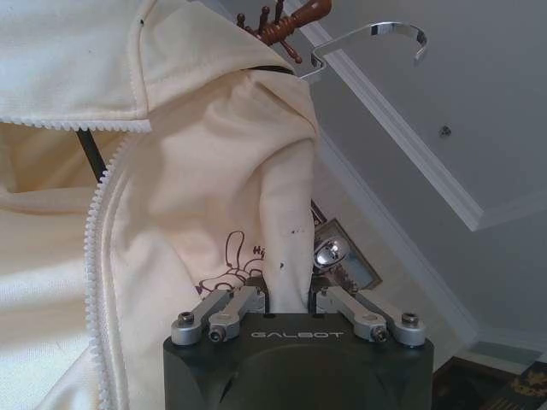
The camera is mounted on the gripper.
Please tell me whether point (445, 82) or point (510, 106) is farther from the camera.
[A] point (510, 106)
[B] point (445, 82)
Answer: B
i need the depth for point (423, 135)
[A] 2.63 metres
[B] 3.78 metres
Answer: A
Could you work out the distance between point (438, 225) and point (510, 106)?
[A] 2.41 metres
[B] 1.28 metres
Answer: B
Is it point (444, 307) or point (508, 316) that's closer to the camera?
[A] point (444, 307)
[B] point (508, 316)
Answer: B
Range to point (438, 225)?
[A] 2.93 metres
[B] 5.33 metres
[C] 9.69 metres
[D] 17.64 metres
Answer: A
need distance point (508, 316) to point (445, 82)
[A] 0.99 metres
[B] 2.05 metres
[C] 1.42 metres
Answer: B
I'd like the distance from the camera to point (438, 155).
[A] 5.60 metres
[B] 2.61 metres
Answer: B
